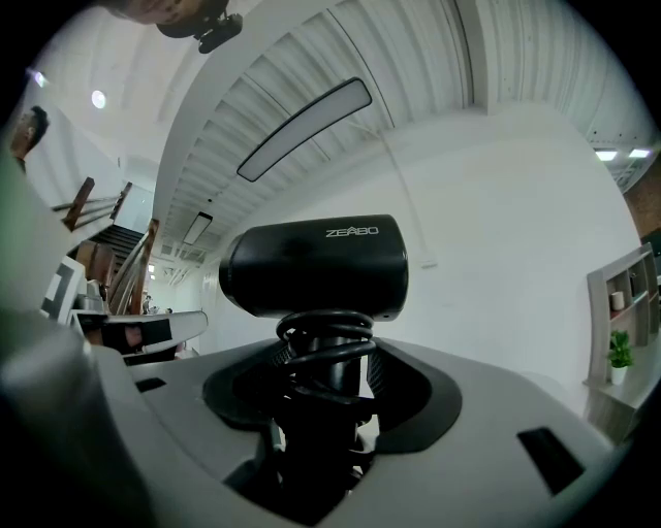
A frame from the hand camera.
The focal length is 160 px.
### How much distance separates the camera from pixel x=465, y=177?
Around 73.4 cm.

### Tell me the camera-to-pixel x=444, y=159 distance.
82.5 cm.

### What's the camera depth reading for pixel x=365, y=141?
124.3 cm, roughly.

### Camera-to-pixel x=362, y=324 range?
Roughly 9.4 cm.

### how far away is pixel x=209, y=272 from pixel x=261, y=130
Close to 285.6 cm.

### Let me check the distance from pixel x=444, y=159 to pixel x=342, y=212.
I get 85.7 cm.

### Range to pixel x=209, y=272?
271.0 cm or so.

